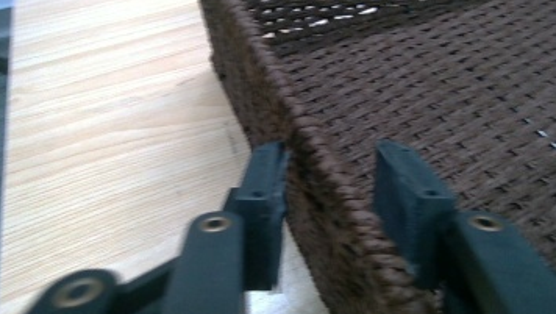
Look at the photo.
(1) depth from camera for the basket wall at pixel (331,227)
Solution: 97 millimetres.
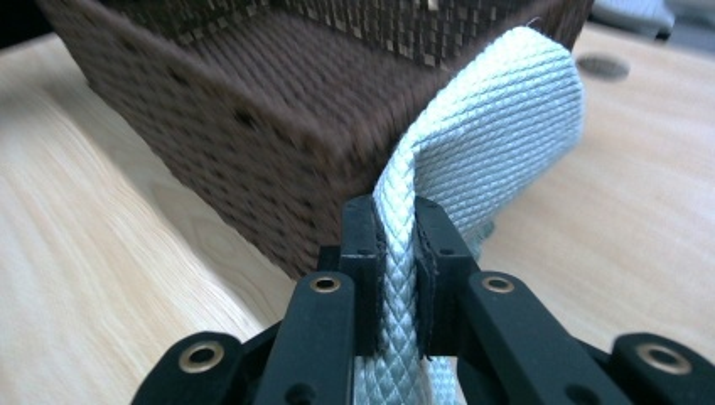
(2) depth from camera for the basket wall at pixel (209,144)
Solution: 187 millimetres.
